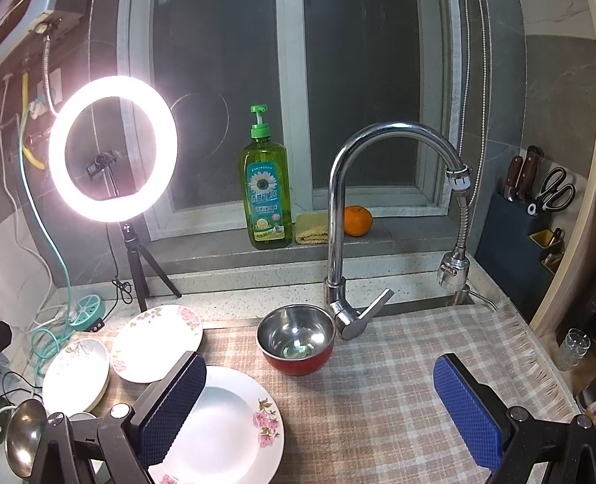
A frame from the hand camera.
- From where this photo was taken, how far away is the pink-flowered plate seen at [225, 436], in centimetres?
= 26.7
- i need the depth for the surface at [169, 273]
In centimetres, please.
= 57.2
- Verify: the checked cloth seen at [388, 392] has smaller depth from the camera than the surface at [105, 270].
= yep
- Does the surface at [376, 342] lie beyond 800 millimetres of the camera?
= nope
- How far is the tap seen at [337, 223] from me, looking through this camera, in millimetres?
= 366
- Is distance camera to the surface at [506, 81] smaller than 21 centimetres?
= nope
